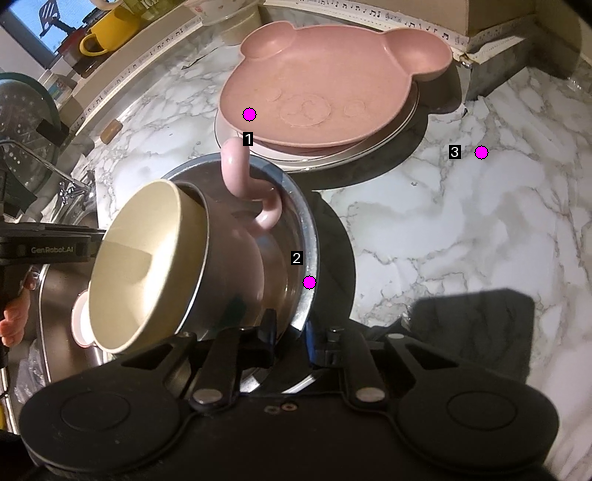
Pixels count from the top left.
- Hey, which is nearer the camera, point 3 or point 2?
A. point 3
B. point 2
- B. point 2
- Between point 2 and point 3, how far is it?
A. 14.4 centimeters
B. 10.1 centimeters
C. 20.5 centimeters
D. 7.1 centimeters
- C. 20.5 centimeters
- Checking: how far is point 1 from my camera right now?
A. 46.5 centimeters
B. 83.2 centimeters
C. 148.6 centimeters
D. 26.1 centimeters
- D. 26.1 centimeters
